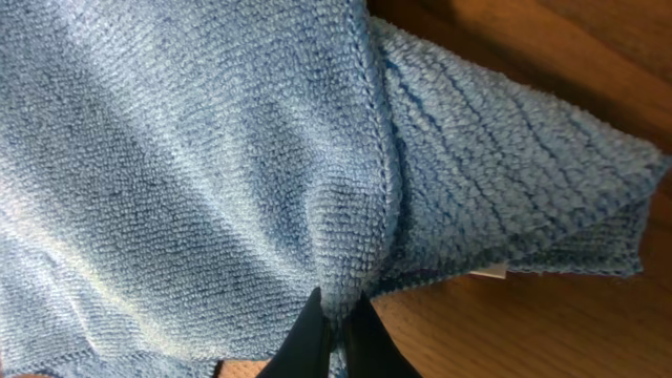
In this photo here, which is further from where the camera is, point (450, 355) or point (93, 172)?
point (93, 172)

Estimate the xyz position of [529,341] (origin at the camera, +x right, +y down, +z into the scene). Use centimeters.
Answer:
(5.7, 4.5, 9.8)

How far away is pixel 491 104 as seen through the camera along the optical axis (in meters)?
0.081

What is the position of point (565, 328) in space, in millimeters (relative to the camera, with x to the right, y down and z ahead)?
(65, 39, 94)

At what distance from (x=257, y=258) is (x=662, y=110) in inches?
4.59

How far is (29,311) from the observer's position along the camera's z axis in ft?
0.497

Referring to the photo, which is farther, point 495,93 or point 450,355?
point 450,355

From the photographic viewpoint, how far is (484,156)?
0.083 meters

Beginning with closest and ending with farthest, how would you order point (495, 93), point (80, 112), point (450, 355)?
point (495, 93), point (450, 355), point (80, 112)

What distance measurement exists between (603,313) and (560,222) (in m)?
0.034

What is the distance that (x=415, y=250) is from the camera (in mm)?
93

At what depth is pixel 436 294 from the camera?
0.104m

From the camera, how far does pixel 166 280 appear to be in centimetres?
12.3

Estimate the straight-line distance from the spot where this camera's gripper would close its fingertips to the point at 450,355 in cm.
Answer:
4.3

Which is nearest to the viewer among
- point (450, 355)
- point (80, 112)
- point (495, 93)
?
point (495, 93)

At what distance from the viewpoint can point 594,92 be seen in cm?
8.3

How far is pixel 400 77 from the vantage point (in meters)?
0.086

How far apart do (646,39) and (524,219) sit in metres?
0.050

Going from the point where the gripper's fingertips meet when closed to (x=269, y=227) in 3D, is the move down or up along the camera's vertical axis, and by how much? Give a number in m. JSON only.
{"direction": "up", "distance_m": 0.023}

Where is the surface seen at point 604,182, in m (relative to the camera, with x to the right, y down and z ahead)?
(0.061, -0.001, 0.076)

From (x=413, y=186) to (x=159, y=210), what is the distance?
9.0cm

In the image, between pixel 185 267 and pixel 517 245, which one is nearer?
pixel 517 245

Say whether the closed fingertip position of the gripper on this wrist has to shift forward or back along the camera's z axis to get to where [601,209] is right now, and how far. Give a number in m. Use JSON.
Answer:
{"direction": "back", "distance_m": 0.018}

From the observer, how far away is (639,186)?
0.242ft

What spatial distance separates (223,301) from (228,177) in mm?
44

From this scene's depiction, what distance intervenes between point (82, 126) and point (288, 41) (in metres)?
0.089

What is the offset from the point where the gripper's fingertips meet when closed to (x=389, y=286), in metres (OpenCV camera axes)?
(0.017, -0.006, 0.004)
